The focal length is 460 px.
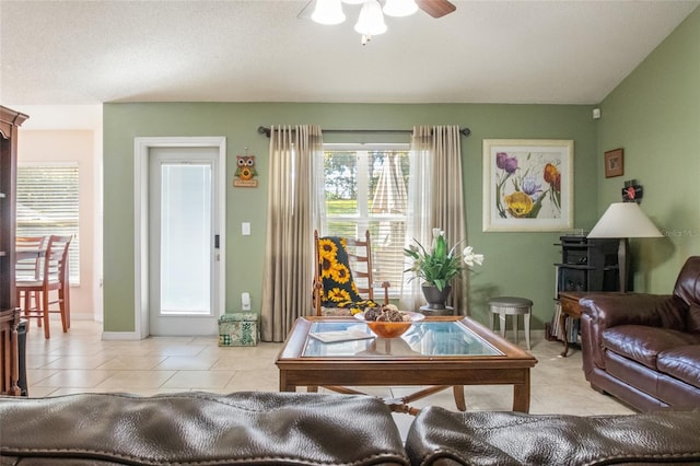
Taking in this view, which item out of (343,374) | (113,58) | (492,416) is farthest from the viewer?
(113,58)

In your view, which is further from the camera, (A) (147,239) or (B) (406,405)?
(A) (147,239)

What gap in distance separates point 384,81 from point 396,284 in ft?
6.67

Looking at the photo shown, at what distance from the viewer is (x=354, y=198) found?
191 inches

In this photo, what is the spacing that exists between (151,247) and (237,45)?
91.3 inches

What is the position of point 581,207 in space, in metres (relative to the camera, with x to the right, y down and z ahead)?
(2.43, -0.27, 4.88)

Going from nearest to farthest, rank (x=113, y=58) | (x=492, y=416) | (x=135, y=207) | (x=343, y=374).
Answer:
(x=492, y=416) → (x=343, y=374) → (x=113, y=58) → (x=135, y=207)

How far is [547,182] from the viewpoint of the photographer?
4.83 metres

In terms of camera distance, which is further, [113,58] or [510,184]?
[510,184]

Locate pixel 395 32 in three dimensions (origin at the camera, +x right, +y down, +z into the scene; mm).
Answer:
(369, -1632, 3775)

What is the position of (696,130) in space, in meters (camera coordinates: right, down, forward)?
(2.68, -0.79, 3.60)

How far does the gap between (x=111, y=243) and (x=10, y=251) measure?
2011mm

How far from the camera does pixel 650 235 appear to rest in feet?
12.2

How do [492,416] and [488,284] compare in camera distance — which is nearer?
[492,416]

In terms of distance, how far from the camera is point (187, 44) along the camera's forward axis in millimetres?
3826

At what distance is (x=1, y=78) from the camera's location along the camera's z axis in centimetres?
421

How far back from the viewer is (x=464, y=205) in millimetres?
4789

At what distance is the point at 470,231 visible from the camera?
4809 mm

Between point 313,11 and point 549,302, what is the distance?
3.78m

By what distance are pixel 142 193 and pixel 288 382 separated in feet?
11.3

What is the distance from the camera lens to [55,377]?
3525 mm

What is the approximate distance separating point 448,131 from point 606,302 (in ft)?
7.52

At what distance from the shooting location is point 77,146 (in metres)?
5.86
